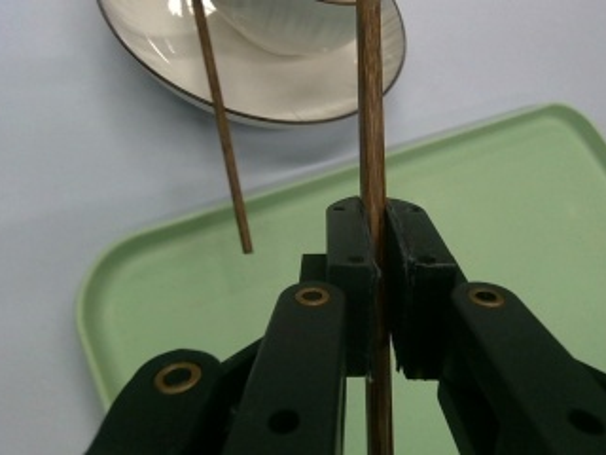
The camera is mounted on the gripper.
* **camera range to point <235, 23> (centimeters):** 22
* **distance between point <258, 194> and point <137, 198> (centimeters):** 6
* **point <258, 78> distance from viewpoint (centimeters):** 25
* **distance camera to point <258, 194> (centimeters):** 21
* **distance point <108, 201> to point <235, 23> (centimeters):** 11
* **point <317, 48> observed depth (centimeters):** 23
